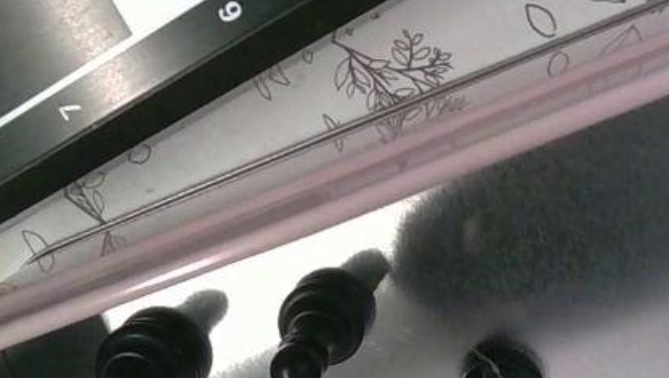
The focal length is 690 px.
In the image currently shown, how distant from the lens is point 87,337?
0.458 feet

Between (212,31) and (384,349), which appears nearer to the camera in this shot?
(212,31)

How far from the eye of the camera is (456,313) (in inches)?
4.90

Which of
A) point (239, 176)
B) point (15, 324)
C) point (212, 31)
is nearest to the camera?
point (15, 324)

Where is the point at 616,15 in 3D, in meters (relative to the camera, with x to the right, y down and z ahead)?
(0.047, -0.029, 0.109)

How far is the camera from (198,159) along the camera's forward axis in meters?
0.131

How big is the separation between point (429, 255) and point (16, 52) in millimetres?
76

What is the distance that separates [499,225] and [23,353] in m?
0.098

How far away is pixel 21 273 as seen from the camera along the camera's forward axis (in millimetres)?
142

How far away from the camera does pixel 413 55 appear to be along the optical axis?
118 millimetres

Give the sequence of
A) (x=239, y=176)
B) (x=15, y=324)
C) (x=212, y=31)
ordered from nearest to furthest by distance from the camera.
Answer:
(x=15, y=324), (x=212, y=31), (x=239, y=176)

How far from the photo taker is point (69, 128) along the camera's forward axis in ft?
0.383

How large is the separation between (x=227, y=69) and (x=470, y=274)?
55mm

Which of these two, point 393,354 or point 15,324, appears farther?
point 393,354

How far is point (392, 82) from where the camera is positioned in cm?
12.0

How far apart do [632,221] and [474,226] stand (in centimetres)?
2.7

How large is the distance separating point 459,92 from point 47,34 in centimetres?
6.7

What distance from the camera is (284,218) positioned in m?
0.071

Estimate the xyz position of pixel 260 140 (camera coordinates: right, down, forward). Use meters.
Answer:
(-0.013, -0.009, 0.128)

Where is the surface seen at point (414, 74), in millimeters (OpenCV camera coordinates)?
(14, -20, 119)

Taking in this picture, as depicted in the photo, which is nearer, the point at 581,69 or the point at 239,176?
the point at 581,69

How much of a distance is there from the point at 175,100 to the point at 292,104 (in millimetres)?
22

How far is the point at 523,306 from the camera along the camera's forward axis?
122 millimetres
